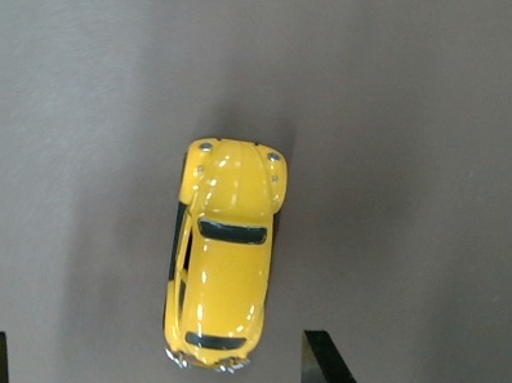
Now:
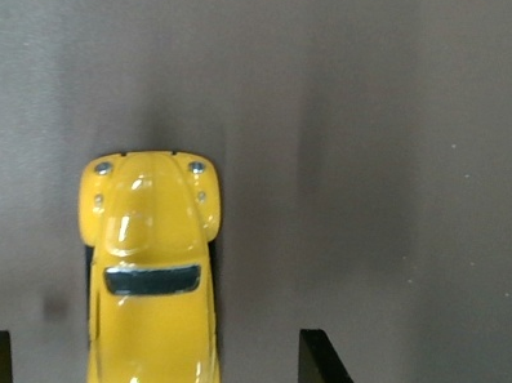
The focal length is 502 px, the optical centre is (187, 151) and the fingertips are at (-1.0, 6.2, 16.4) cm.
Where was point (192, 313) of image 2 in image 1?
[256, 261]
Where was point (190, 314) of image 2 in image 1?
[255, 261]
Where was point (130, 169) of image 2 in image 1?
[225, 151]
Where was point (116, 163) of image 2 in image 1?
[215, 144]
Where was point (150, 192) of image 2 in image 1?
[238, 170]
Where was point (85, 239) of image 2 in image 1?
[183, 197]
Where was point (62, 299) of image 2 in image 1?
[154, 241]
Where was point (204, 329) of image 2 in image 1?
[262, 275]
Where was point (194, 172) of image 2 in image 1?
[271, 160]
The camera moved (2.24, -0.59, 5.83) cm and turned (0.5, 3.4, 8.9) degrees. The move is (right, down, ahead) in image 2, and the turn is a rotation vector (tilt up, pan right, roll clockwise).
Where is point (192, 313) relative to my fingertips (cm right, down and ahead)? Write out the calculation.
In image 1: (256, 261)
Lens distortion: small
Without the rotation = (256, 261) rotated by (-0.5, -3.4, -8.9) degrees = (242, 255)
Shift in y = 255 - 313 = -58 px
Pixels from centre = 255 - 151 = 104 px
Depth = (focal length × move down - pixels from centre × move ahead) / shift = (502 × (-0.59) - 104 × 5.83) / (-58) = (-296.18 - 606.32) / (-58) = -902.5 / (-58) = 15.6 cm
Right of the camera = (x - centre x) × depth / focal length = (192 - 187) × 15.6 / 502 = 0.2 cm
Down from the camera = (y - centre y) × depth / focal length = (313 - 151) × 15.6 / 502 = 5.0 cm
From the fingertips = (right, down, depth) - fingertips = (0.2, 5.0, 15.6) - (-1.0, 6.2, 16.4) = (1.2, -1.2, -0.8) cm
Between the fingers? maybe
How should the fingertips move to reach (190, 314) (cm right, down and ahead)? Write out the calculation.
In image 1: (255, 261)
Lens distortion: small
Without the rotation = (255, 261) rotated by (-0.5, -3.4, -8.9) degrees = (241, 255)
Shift in y = 255 - 314 = -59 px
Pixels from centre = 255 - 151 = 104 px
Depth = (focal length × move down - pixels from centre × move ahead) / shift = (502 × (-0.59) - 104 × 5.83) / (-59) = (-296.18 - 606.32) / (-59) = -902.5 / (-59) = 15.3 cm
Right of the camera = (x - centre x) × depth / focal length = (190 - 187) × 15.3 / 502 = 0.1 cm
Down from the camera = (y - centre y) × depth / focal length = (314 - 151) × 15.3 / 502 = 5.0 cm
From the fingertips = (right, down, depth) - fingertips = (0.1, 5.0, 15.3) - (-1.0, 6.2, 16.4) = (1.1, -1.2, -1.1) cm
Between the fingers? maybe
